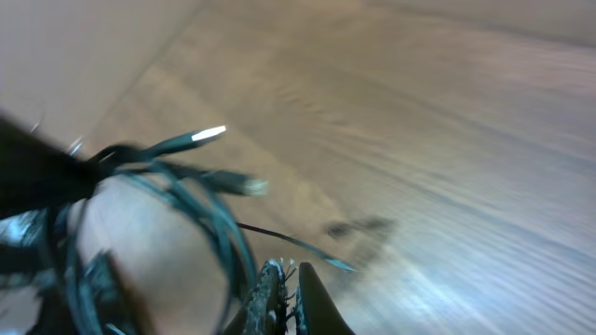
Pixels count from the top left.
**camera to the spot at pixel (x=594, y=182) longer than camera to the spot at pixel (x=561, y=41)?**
No

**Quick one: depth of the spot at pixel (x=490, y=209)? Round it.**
37 centimeters from the camera.

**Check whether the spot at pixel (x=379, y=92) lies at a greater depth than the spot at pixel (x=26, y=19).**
No

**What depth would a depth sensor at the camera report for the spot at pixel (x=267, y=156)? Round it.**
It's roughly 55 centimeters from the lens.

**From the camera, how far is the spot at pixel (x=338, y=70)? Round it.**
It's about 57 centimeters away.

